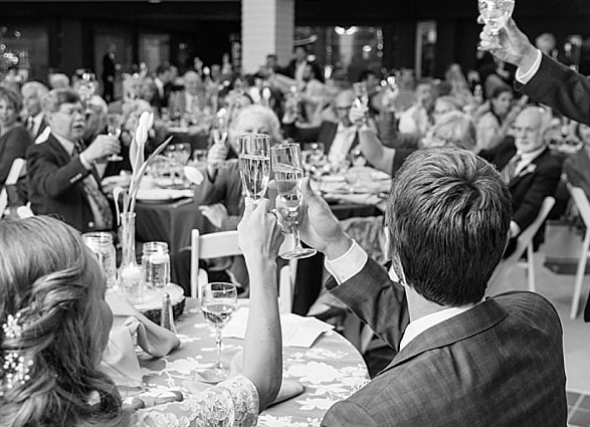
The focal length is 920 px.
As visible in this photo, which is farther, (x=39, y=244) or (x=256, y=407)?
(x=256, y=407)

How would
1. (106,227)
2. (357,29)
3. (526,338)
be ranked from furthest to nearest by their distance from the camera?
(357,29)
(106,227)
(526,338)

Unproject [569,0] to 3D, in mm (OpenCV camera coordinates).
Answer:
(4265, -3304, 14446)

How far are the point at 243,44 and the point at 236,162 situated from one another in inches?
440

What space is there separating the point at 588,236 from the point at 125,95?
744 centimetres

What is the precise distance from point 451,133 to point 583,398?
185 cm

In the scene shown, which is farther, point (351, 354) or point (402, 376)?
point (351, 354)

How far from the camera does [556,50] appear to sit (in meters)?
14.6

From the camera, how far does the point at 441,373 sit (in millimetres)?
1422

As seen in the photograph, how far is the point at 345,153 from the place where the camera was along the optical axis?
667 cm

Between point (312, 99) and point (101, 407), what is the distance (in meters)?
9.92

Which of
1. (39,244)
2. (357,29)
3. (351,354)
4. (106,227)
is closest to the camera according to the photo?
(39,244)

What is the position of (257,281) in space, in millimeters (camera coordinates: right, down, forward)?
(-73, 134, 1805)

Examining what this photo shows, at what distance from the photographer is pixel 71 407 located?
1.30 metres

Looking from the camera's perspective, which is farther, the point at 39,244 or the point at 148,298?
the point at 148,298

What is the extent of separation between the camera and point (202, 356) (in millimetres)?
2293

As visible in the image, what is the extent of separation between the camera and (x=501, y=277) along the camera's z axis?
5151mm

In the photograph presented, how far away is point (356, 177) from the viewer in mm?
5854

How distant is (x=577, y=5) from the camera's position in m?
14.4

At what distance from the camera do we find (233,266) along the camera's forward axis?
449 centimetres

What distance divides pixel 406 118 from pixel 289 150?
7213mm

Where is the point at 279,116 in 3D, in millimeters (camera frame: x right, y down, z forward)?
(-118, -766, 7333)

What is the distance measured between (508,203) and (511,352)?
0.25 meters
